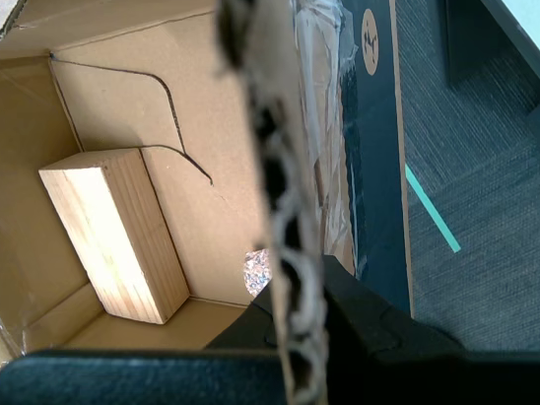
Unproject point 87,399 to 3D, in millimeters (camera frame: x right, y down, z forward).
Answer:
(-17, 19, 36)

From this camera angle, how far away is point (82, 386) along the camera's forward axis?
35 mm

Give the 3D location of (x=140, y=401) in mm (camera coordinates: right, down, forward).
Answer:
(-12, 19, 36)

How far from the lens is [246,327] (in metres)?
0.066

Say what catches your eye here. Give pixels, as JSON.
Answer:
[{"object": "rock", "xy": [257, 272]}, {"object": "wooden block", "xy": [112, 235]}]

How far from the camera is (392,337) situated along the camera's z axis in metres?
0.061

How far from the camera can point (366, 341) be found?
61 mm

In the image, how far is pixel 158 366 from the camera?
0.035 metres

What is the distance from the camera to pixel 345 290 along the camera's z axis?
80 millimetres

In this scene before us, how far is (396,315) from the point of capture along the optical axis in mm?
68

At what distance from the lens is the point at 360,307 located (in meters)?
0.072

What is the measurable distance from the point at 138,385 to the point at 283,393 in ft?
0.044
